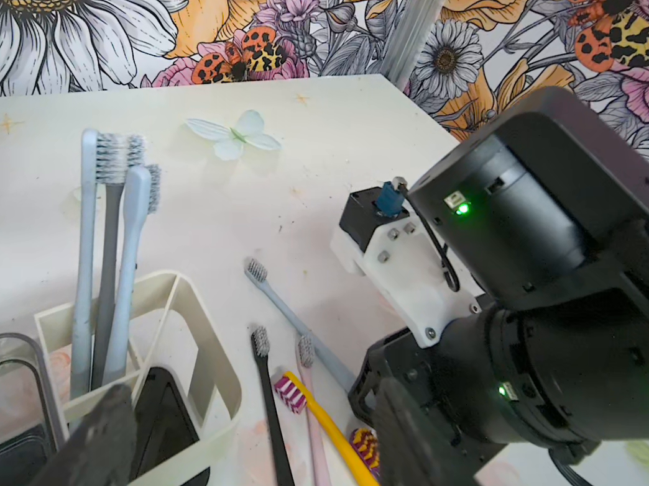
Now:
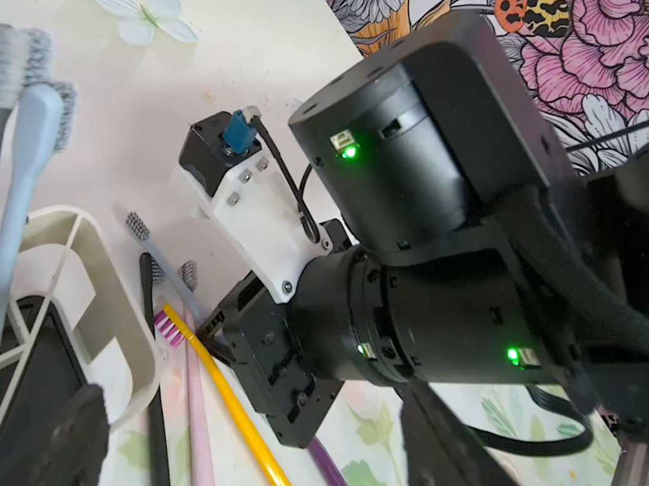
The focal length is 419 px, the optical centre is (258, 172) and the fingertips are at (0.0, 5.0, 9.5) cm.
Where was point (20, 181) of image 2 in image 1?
[129, 234]
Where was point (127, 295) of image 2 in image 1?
[223, 347]
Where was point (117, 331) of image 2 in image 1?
[216, 379]
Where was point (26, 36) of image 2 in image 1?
[127, 138]
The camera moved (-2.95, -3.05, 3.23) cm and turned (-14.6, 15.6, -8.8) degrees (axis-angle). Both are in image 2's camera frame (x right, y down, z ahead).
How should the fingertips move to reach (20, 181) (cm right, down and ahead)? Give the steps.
In image 1: (129, 234)
Lens distortion: small
Corrected for the turn = (129, 234) rotated by (14.6, -15.6, 8.8) degrees = (-12, 94)
Shift in y = 94 - 181 = -87 px
Pixels from centre = 94 - 172 = -78 px
Depth = (focal length * move down - pixels from centre * move ahead) / shift = (419 * (-3.05) - (-78) * 3.23) / (-87) = (-1277.95 - (-251.94)) / (-87) = -1026.01 / (-87) = 11.8 cm
Right of the camera = (x - centre x) * depth / focal length = (20 - 258) * 11.8 / 419 = -6.7 cm
Down from the camera = (y - centre y) * depth / focal length = (181 - 172) * 11.8 / 419 = 0.3 cm
From the fingertips = (right, down, depth) - fingertips = (-6.7, 0.3, 11.8) - (0.0, 5.0, 9.5) = (-6.7, -4.7, 2.3) cm
Between the fingers? no
